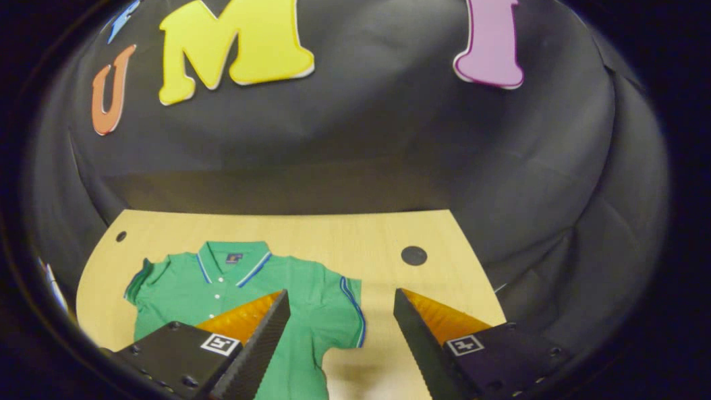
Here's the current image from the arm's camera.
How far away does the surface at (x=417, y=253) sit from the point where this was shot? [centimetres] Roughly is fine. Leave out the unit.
43

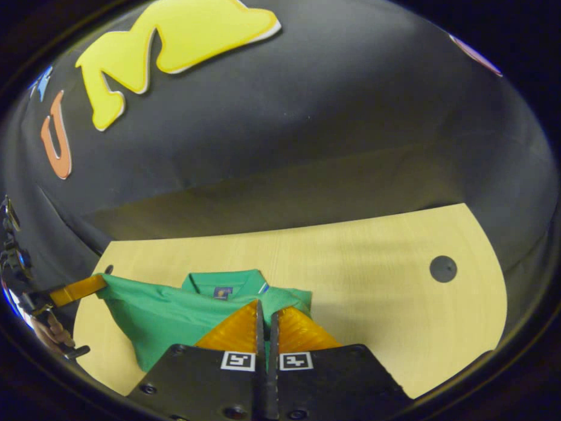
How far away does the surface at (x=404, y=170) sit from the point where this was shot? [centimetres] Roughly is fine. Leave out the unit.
23

